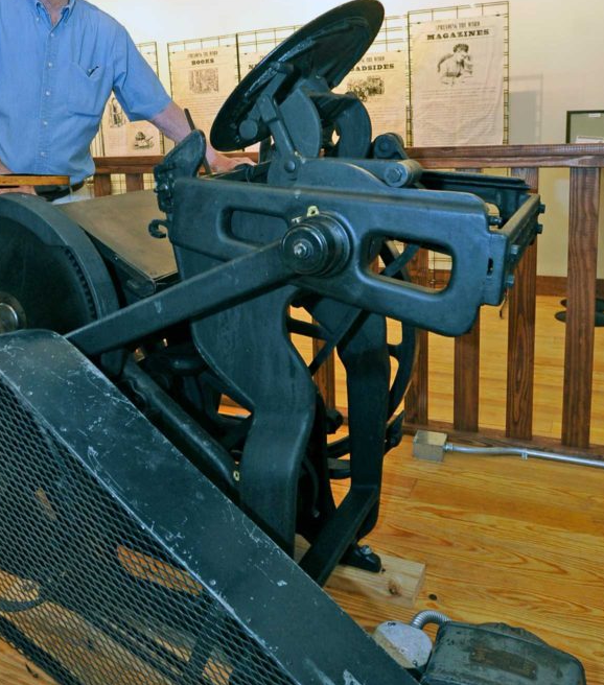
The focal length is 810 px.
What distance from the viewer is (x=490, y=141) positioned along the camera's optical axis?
549 centimetres

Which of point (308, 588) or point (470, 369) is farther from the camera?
point (470, 369)

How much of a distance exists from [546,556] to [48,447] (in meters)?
1.46

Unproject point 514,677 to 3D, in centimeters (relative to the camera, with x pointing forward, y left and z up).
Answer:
(106, -28, -44)

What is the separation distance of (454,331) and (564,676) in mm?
483

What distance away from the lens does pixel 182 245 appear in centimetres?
125

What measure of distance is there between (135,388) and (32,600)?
40 cm

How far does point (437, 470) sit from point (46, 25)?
5.78ft

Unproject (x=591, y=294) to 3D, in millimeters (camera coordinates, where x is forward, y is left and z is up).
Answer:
(2613, -898, 143)

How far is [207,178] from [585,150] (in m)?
1.61

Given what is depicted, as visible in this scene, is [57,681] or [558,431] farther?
[558,431]

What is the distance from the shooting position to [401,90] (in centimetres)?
563

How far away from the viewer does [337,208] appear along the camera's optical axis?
105 centimetres

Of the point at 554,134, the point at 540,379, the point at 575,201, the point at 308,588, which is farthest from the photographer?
the point at 554,134

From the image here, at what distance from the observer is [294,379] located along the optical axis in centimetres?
124

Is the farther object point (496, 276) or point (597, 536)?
point (597, 536)

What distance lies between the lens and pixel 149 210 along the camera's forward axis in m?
1.68

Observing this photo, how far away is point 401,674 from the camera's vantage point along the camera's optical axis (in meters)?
0.93

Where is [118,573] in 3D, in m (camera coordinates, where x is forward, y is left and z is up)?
(0.97, 0.23, -0.29)

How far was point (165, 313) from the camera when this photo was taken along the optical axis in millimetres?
1150

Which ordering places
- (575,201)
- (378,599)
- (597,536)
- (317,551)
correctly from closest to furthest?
(317,551) < (378,599) < (597,536) < (575,201)

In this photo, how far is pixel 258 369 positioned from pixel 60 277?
40 centimetres

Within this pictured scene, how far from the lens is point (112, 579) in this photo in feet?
3.19
